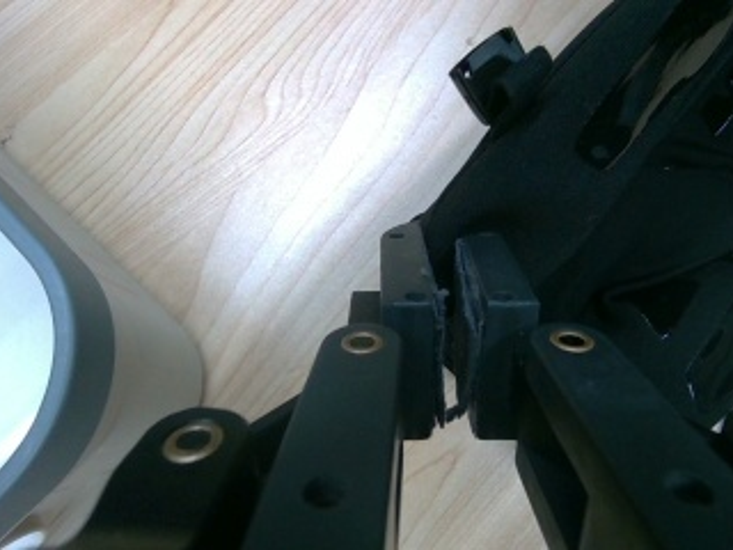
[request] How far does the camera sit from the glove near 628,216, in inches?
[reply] about 6.9 in
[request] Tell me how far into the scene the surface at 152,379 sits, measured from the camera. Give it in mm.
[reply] about 148 mm
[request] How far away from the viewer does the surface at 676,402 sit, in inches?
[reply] about 6.1 in
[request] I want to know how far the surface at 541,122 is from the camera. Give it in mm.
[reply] about 102 mm
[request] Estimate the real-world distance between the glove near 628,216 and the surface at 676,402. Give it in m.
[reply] about 0.067 m
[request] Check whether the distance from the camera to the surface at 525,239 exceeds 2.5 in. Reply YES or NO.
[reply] YES
